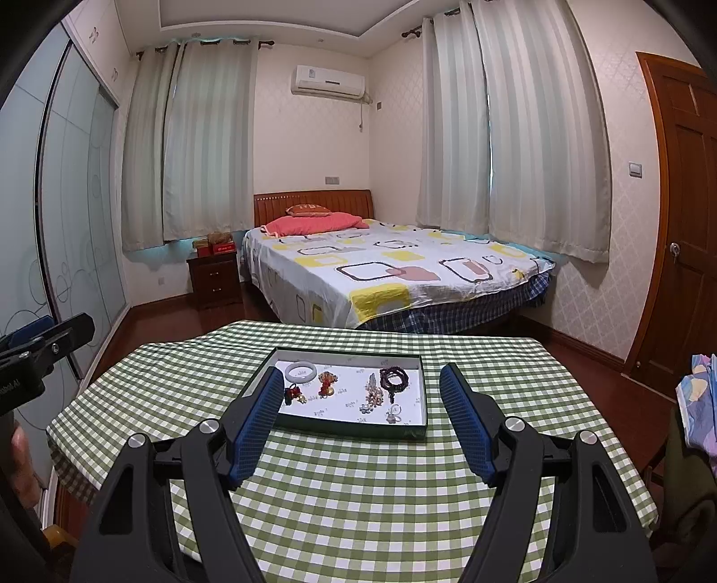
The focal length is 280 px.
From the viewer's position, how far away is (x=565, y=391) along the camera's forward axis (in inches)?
17.45

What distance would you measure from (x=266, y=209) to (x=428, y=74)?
6.593 feet

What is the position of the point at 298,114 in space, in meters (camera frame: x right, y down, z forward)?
(-0.680, -1.996, 2.395)

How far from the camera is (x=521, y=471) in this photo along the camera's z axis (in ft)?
0.176

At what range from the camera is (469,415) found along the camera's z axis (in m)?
0.084

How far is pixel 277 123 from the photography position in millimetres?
2322

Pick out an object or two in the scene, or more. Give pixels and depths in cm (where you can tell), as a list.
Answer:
- checked tablecloth [358,485]: 31.4 cm
- smooth pale bangle [300,372]
- shallow tray [349,425]: 39.0 cm

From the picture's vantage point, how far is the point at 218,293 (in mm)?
2193

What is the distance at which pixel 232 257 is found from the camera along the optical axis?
216.0 centimetres

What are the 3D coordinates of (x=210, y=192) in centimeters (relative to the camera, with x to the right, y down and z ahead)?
(-139.5, -99.9, 212.6)

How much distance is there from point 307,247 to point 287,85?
2.126 metres

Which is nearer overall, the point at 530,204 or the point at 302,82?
the point at 530,204

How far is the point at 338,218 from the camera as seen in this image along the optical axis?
2.465 metres

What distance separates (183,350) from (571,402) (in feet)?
3.090

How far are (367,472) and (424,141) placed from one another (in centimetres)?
243.4

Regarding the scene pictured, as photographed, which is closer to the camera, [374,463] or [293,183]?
[374,463]

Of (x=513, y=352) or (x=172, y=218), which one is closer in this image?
(x=513, y=352)

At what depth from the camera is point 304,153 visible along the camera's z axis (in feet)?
8.502
